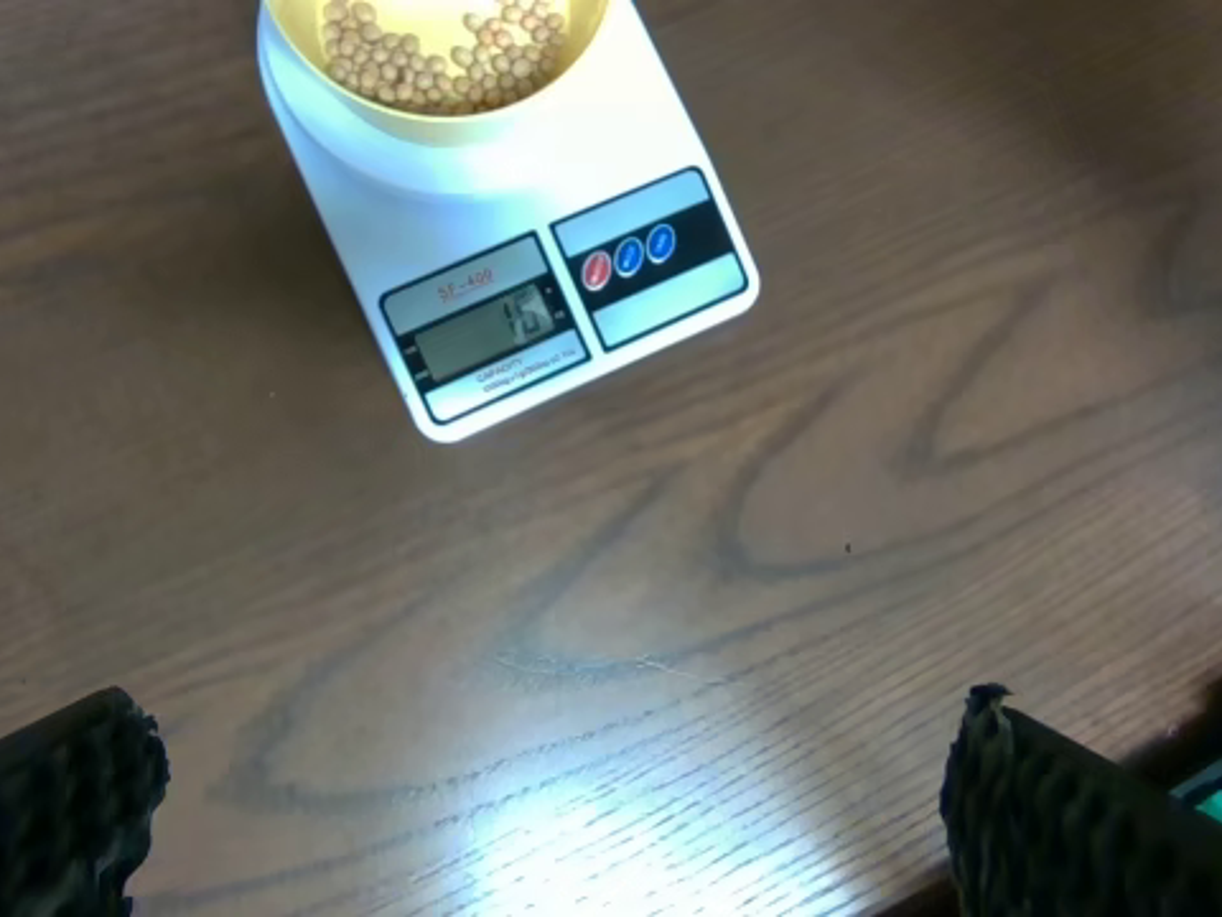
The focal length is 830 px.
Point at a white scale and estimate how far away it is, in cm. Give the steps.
Pixel: (540, 245)
Endpoints: (333, 237), (669, 86)
Size in pixels = √((669 - 333)² + (237 - 86)²) = 368 px
Real size ≈ 14.9 cm
Depth = focal length · real size / size in pixels = 830 · 14.9 / 368 = 33.6 cm
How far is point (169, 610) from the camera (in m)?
0.318
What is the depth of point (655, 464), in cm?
34.3
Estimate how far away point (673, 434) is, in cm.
34.5
